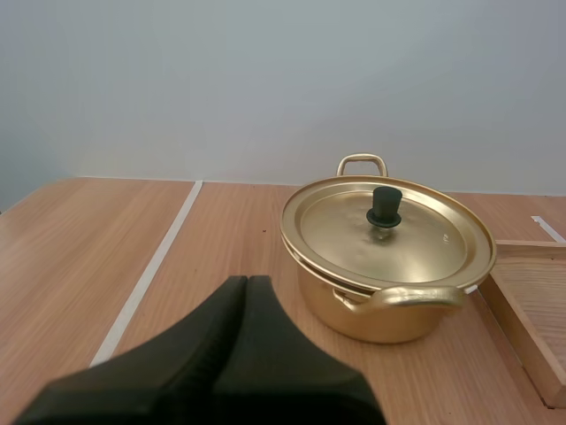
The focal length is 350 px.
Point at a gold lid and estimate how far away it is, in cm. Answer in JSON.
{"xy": [440, 245], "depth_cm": 26.7}
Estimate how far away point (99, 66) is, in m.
0.426
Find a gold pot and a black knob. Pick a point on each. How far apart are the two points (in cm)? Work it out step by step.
Gold pot: pixel (390, 252), depth ≈ 25.7 cm
Black knob: pixel (384, 216), depth ≈ 27.8 cm
Difference in the image plane ≈ 2.7 cm
Depth difference = 27.8 − 25.7 = 2.1 cm
Total distance = √(difference in the image plane² + depth difference²) = √(2.7² + 2.1²) = 3.4 cm
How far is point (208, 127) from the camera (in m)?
0.463
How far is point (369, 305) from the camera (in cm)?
22.5
